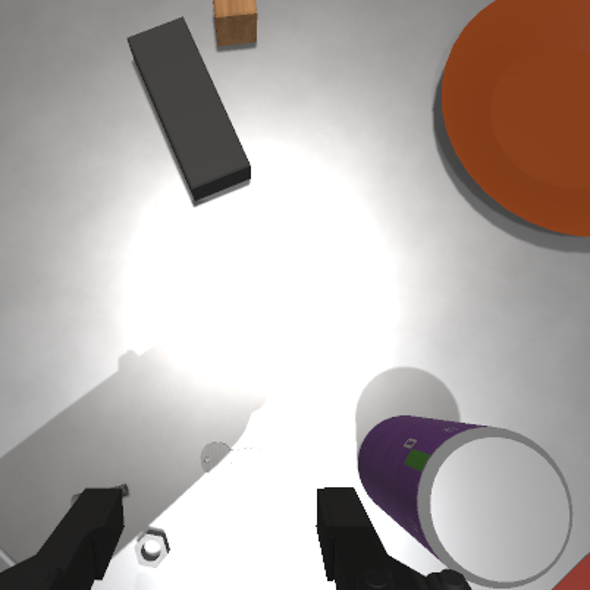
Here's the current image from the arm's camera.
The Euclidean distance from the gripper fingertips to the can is 12 centimeters.
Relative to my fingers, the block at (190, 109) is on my left.
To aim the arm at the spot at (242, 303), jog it 0 centimeters to the right and 2 centimeters up.
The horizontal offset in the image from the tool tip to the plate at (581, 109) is 26 centimeters to the right.
